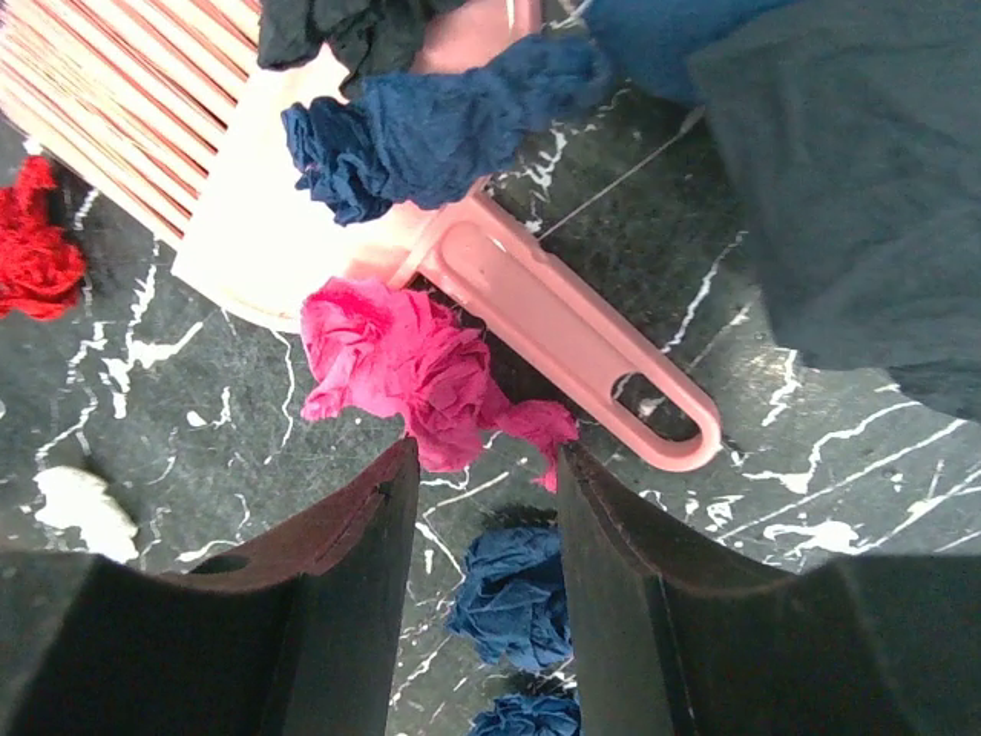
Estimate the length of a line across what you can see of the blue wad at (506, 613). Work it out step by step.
Real size ≈ 4.3 cm
Opposite edges: (498, 527), (512, 666)
Size in the image = sqrt((512 - 498)^2 + (666 - 527)^2) = 140 px
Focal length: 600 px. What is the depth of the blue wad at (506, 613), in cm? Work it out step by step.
Distance from the camera = focal length * real size / size in the image = 600 * 4.3 / 140 = 18.4 cm
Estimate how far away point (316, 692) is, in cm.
6.2
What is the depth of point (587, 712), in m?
0.102
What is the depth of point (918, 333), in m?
0.090
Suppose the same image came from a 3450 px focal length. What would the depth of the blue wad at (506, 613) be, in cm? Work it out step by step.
Distance from the camera = focal length * real size / size in the image = 3450 * 4.3 / 140 = 106.0 cm
